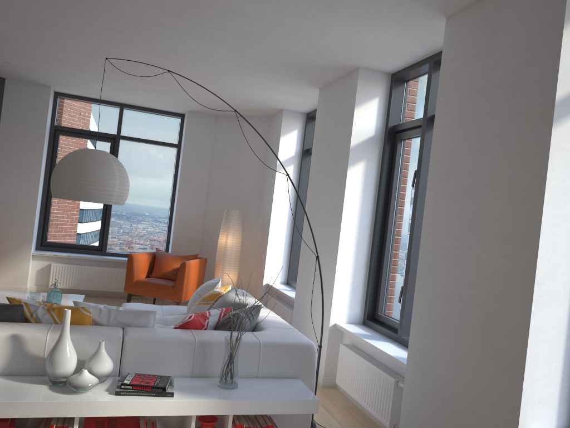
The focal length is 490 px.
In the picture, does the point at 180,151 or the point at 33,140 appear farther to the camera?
the point at 180,151

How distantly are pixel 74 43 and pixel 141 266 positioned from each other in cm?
307

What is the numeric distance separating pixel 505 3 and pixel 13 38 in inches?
181

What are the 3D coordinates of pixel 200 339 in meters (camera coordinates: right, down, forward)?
(-0.52, 0.77, 3.04)

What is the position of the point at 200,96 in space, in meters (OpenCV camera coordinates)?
(-1.13, -1.57, 6.59)

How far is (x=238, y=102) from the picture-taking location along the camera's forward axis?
21.9 feet

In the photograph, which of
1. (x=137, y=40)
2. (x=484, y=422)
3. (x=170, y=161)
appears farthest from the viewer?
(x=170, y=161)

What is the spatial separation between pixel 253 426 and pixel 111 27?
138 inches

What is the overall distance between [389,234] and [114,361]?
272cm

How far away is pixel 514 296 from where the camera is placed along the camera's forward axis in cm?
252

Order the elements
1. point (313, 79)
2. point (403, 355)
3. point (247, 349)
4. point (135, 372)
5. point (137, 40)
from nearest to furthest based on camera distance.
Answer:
1. point (135, 372)
2. point (247, 349)
3. point (403, 355)
4. point (137, 40)
5. point (313, 79)

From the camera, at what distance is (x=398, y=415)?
3.56 meters

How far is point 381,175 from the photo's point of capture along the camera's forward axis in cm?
467

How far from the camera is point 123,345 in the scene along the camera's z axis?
2880mm

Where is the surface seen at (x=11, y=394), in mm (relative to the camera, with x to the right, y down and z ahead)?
(-1347, 889, 2436)

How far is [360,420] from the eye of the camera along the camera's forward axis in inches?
154

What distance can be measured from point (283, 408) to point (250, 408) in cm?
19

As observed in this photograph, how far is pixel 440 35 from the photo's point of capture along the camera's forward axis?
3667 mm

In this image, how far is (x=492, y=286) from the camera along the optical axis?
8.78ft

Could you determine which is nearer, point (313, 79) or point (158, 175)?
point (313, 79)

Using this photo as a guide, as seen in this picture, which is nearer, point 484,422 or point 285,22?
point 484,422

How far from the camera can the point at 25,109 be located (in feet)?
23.0

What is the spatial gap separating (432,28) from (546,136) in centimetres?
148
